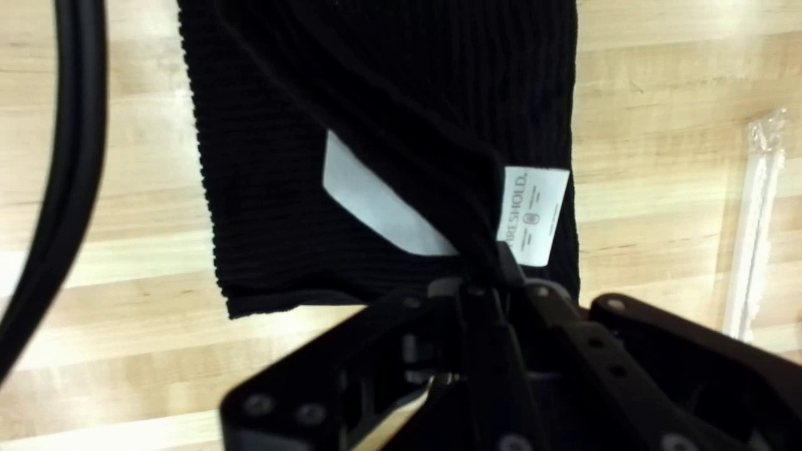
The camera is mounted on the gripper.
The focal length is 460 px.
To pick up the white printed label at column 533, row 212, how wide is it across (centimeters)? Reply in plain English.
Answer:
The white printed label at column 533, row 212 is roughly 2.1 cm across.
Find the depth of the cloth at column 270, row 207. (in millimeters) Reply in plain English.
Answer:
In camera coordinates, the cloth at column 270, row 207 has a depth of 243 mm.
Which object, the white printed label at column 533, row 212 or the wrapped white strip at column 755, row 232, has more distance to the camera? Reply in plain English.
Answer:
Ranking the white printed label at column 533, row 212 and the wrapped white strip at column 755, row 232 by depth, the farther comes out as the wrapped white strip.
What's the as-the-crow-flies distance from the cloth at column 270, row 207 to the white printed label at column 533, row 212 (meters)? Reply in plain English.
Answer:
The Euclidean distance from the cloth at column 270, row 207 to the white printed label at column 533, row 212 measures 0.139 m.
